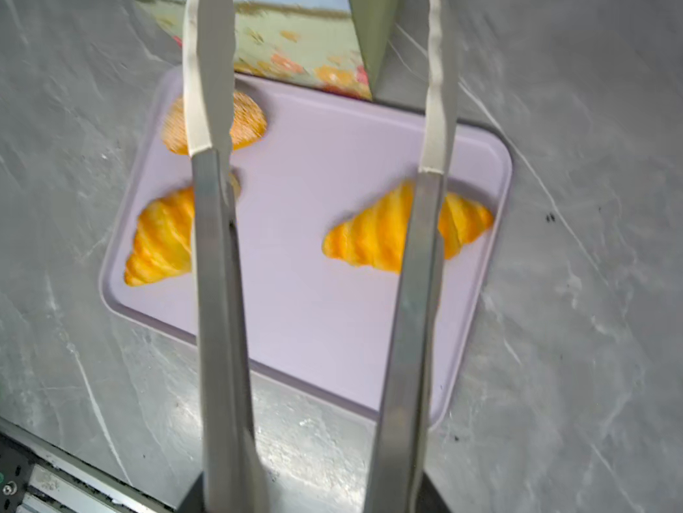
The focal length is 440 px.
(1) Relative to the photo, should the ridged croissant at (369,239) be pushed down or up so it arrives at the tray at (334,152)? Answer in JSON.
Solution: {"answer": "up"}
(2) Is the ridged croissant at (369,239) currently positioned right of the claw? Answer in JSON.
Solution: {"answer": true}
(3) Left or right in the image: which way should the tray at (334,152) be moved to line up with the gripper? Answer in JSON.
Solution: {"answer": "left"}
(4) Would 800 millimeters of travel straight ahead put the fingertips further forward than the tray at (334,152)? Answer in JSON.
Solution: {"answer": true}
